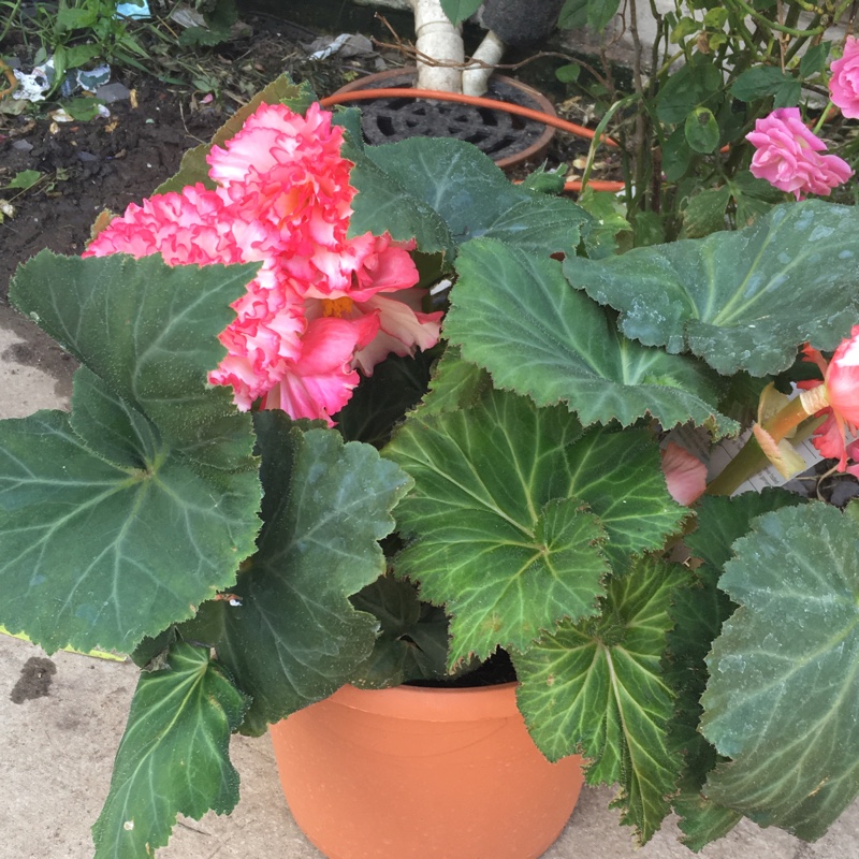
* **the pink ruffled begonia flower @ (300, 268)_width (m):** 0.15
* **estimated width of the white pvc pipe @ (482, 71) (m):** 0.03
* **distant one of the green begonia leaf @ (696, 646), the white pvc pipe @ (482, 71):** white pvc pipe
